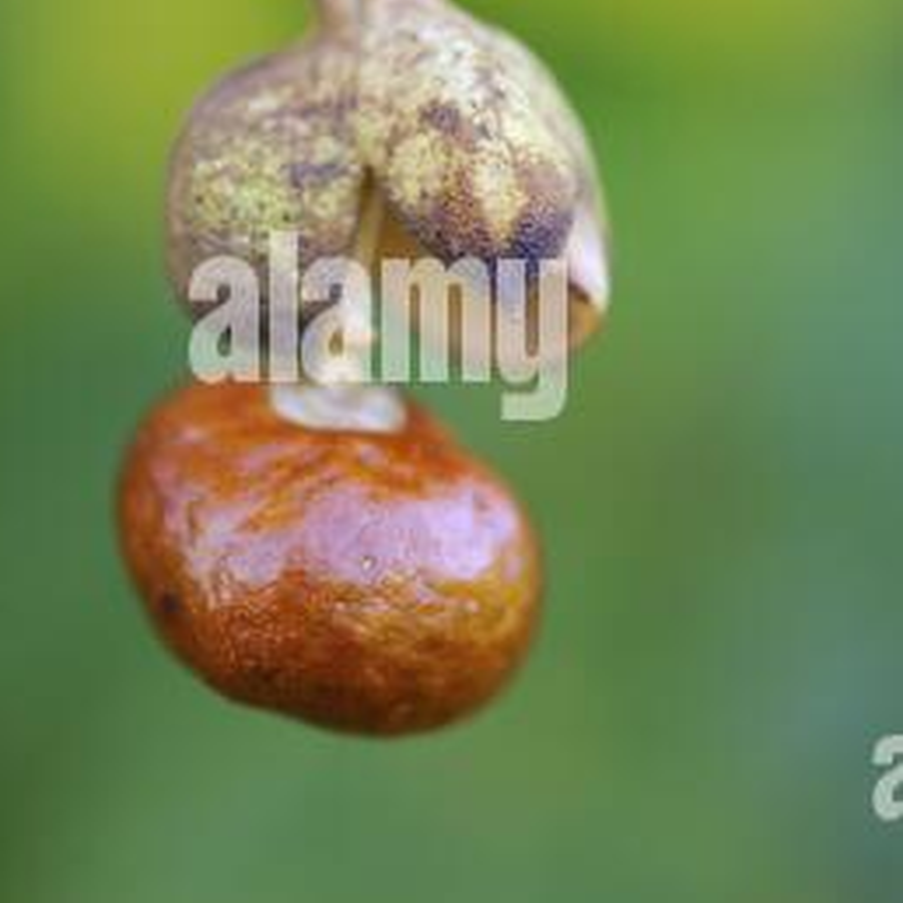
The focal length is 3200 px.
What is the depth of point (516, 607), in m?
0.213
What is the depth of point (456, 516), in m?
0.209
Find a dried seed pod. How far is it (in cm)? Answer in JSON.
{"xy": [393, 134], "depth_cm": 20.0}
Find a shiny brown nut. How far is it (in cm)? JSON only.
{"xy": [327, 561], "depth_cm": 20.4}
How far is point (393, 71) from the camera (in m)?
0.202
